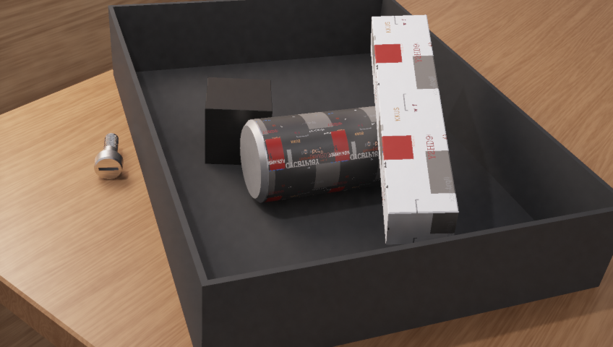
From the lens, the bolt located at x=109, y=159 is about 57 cm away.
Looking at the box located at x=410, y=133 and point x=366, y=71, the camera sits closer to the box located at x=410, y=133.
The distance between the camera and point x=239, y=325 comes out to 41 cm.
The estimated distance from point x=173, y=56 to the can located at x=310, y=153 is 27 cm.
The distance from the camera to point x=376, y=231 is 55 cm.
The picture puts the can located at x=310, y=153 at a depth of 54 cm.
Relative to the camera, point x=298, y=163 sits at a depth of 53 cm.
